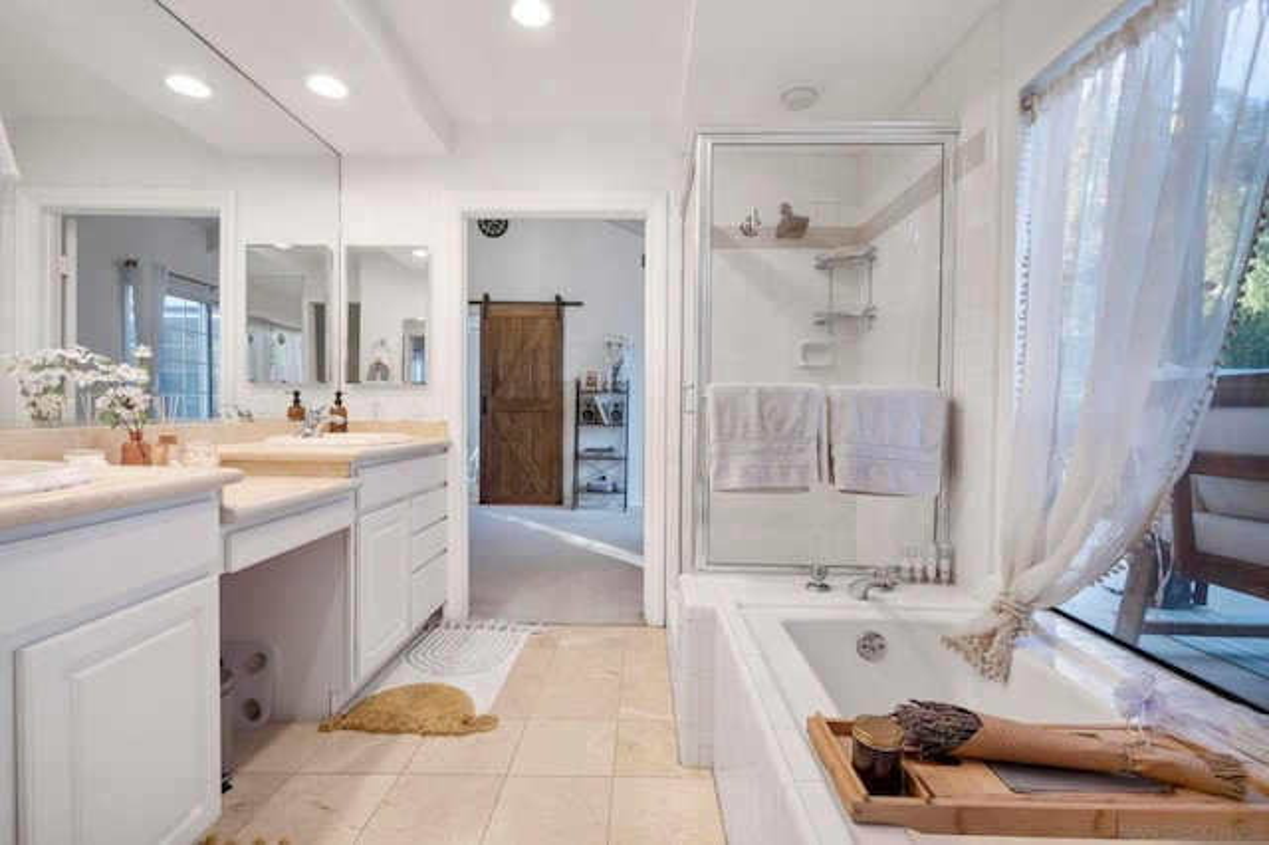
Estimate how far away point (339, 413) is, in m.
2.623
